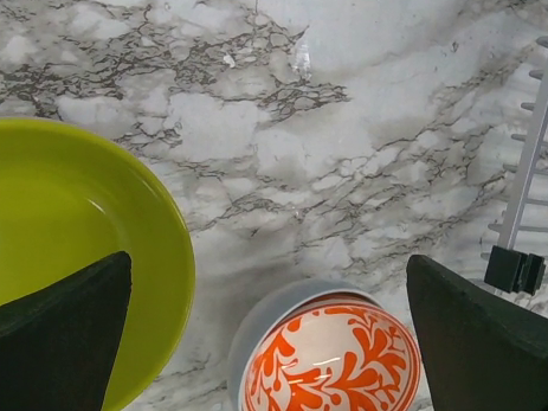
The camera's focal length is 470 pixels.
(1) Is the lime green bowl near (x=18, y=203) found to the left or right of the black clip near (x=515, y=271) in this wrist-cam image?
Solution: left
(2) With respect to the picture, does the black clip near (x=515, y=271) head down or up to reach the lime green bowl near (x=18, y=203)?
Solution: up
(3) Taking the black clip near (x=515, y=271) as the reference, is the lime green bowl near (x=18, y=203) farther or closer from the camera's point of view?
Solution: closer
